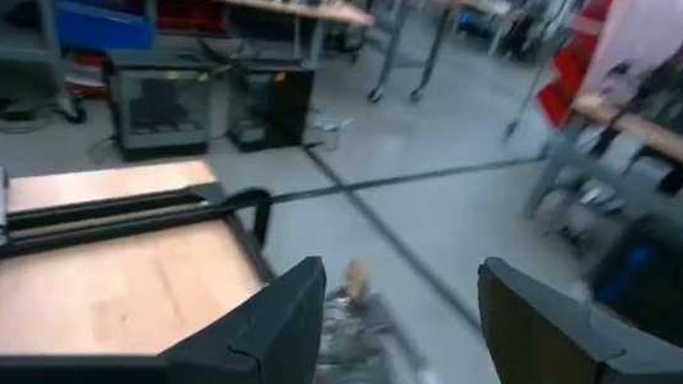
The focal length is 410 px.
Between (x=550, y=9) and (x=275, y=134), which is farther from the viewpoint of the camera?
(x=550, y=9)

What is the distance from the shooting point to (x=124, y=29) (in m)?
2.563

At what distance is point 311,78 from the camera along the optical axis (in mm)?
2625

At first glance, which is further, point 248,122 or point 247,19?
point 247,19

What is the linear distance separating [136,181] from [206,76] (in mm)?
1744

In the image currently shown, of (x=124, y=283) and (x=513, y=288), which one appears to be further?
(x=124, y=283)

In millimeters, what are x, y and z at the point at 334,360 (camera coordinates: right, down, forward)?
(-6, 146, 350)

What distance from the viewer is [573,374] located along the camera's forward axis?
61 millimetres

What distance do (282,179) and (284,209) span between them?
0.303 metres

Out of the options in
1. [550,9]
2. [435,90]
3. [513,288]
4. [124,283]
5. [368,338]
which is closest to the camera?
[513,288]

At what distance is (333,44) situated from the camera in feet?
15.756

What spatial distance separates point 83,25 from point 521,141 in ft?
11.593

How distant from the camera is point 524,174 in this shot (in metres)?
3.217

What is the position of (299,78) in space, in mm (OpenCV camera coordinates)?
(-259, -702, 2570)

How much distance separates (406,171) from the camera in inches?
111.12

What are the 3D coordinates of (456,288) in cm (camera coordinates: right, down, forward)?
(55.0, 46.2, 190.9)

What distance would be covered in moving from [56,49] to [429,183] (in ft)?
7.510

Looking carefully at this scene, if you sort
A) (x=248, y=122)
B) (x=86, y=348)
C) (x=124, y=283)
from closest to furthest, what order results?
(x=86, y=348) < (x=124, y=283) < (x=248, y=122)

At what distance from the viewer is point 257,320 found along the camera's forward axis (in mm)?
69

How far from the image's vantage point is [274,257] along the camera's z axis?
6.091 feet

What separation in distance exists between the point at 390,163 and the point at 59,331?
99.64 inches

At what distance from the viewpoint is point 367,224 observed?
87.05 inches

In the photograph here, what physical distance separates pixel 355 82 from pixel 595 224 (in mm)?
2631
